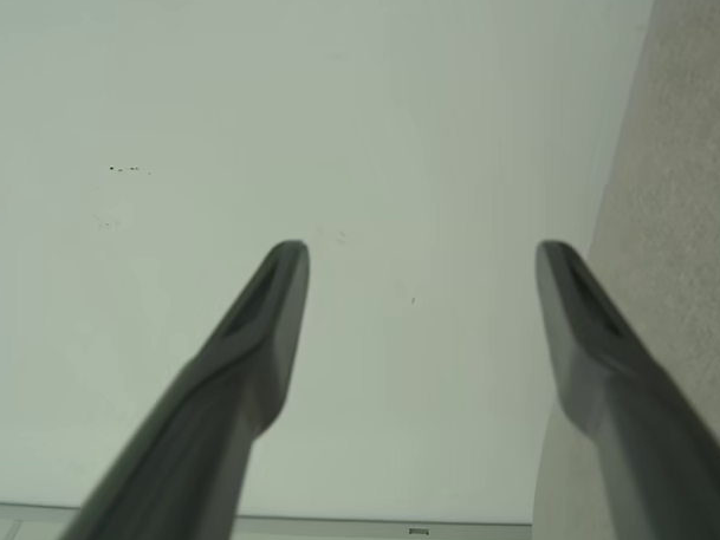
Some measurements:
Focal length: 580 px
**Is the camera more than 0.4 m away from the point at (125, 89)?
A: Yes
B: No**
A

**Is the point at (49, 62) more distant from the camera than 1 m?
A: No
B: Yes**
A

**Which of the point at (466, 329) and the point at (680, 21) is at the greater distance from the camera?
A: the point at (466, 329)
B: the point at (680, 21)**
A

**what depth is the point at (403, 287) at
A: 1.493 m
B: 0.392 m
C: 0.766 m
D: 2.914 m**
C

